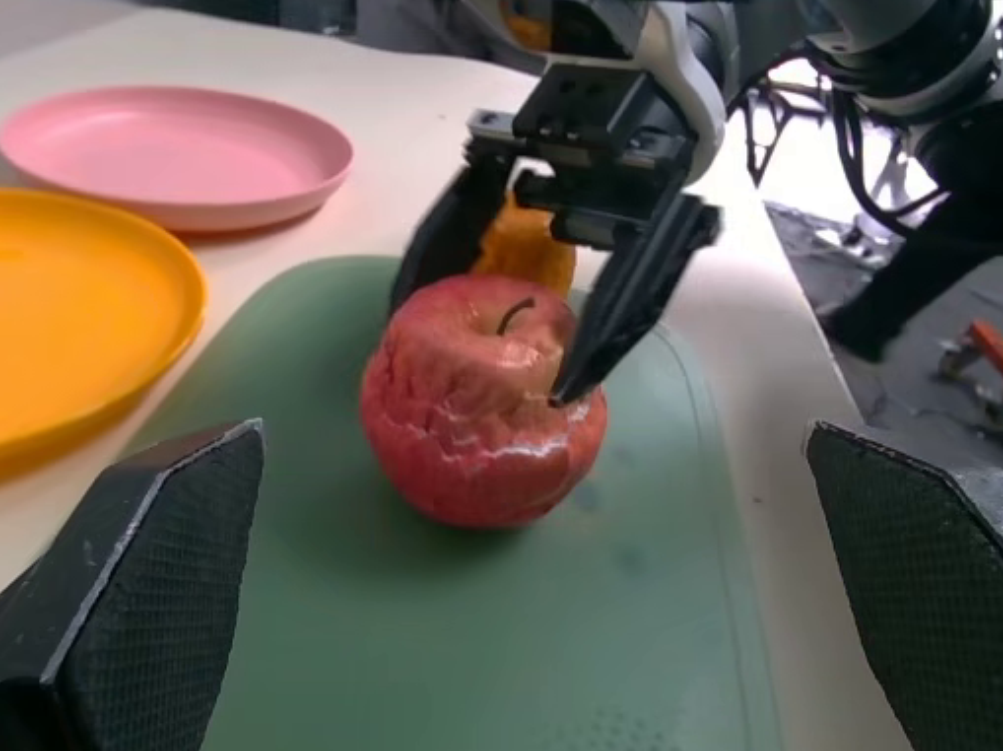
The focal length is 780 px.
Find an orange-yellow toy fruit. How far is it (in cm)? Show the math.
Position in the image: (531, 243)
Edge pixels: (488, 231), (574, 266)
Apparent span = √((574 - 488)² + (266 - 231)²) = 93 px
Actual span ≈ 3.9 cm
Distance = focal length · actual span / apparent span = 780 · 3.9 / 93 = 32.7 cm
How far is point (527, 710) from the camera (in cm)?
19.9
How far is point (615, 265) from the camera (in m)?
0.232
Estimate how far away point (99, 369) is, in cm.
29.1
